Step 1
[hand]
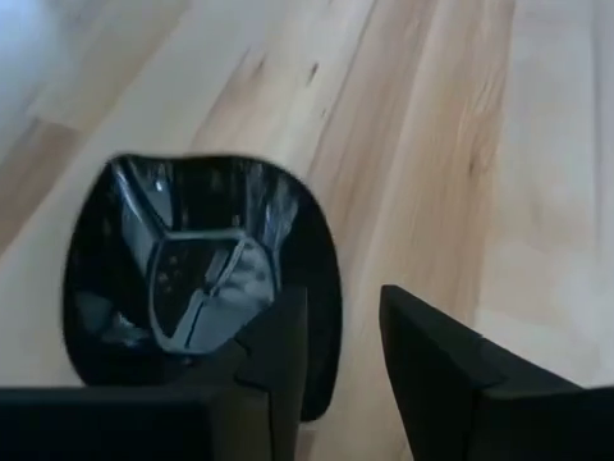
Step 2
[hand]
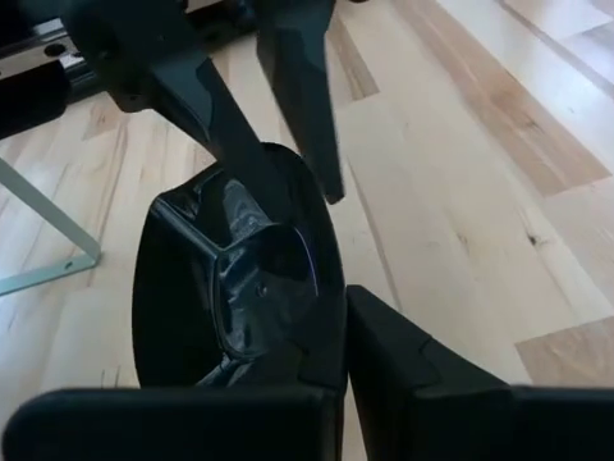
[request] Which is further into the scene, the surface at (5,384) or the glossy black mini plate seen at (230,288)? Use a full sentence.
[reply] Between the glossy black mini plate seen at (230,288) and the surface at (5,384), the one that lies farther from the camera is the surface at (5,384).
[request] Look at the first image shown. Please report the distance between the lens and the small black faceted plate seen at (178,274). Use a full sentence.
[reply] Measured from the camera, the small black faceted plate seen at (178,274) is 14.4 centimeters away.
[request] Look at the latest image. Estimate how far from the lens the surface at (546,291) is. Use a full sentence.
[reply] In camera coordinates, the surface at (546,291) has a depth of 19.3 centimeters.
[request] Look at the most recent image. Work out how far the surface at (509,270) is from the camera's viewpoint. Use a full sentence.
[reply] The surface at (509,270) is at a depth of 20.6 centimeters.
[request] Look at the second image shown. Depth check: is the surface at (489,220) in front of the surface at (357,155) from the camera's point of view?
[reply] Yep
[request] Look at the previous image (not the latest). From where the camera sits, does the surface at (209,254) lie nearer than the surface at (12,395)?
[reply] Nope
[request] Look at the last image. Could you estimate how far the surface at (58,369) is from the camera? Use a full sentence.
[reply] The surface at (58,369) lies at roughly 25.5 centimeters from the camera.
